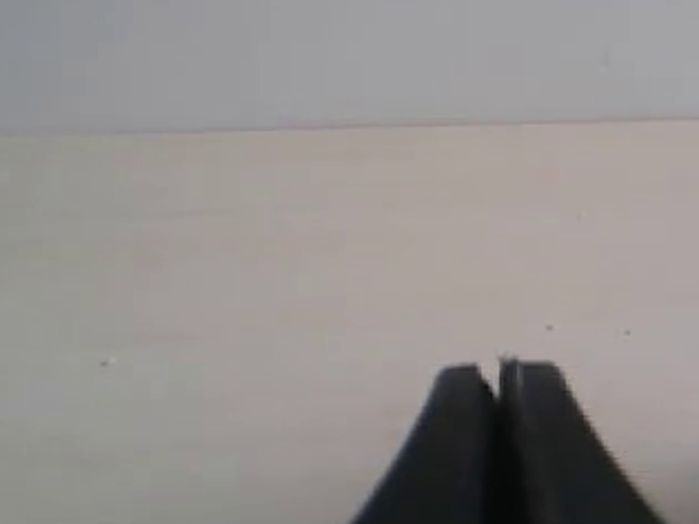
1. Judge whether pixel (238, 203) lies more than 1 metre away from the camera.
No
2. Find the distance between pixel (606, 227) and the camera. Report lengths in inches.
About 23.5 inches
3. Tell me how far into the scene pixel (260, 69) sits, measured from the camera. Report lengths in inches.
About 26.5 inches
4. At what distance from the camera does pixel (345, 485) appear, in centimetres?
About 43.3 centimetres
